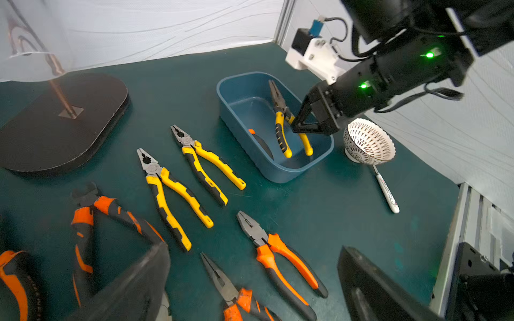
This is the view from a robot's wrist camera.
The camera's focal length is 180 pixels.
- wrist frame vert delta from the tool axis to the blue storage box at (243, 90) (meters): 0.02 up
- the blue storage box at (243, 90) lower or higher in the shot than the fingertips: higher
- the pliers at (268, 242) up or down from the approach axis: down
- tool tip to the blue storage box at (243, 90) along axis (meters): 0.39
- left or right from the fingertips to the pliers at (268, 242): right
